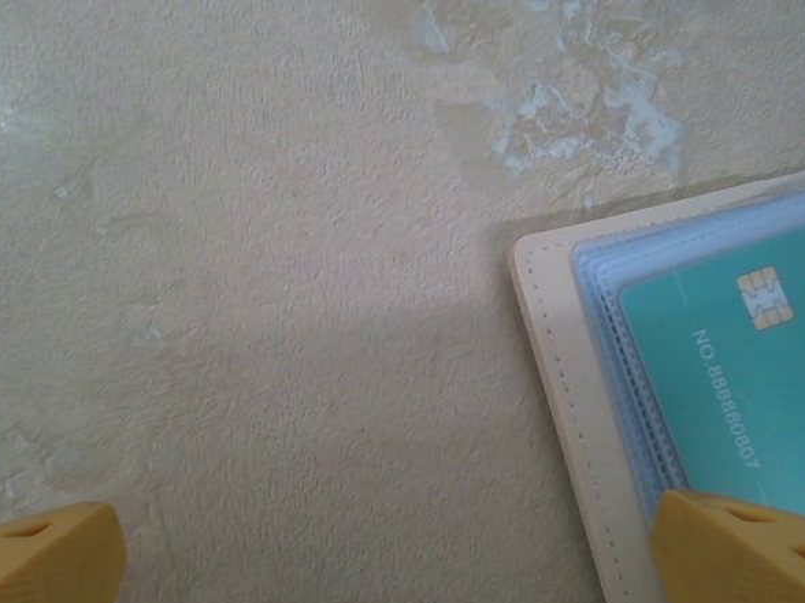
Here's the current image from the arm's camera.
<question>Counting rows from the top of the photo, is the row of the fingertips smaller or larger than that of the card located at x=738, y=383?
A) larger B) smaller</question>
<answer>A</answer>
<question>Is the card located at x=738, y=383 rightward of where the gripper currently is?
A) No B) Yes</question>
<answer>B</answer>
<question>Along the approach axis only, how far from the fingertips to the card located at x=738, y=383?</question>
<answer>1.7 centimetres.</answer>
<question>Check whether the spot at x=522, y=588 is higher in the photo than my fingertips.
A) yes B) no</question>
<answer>B</answer>
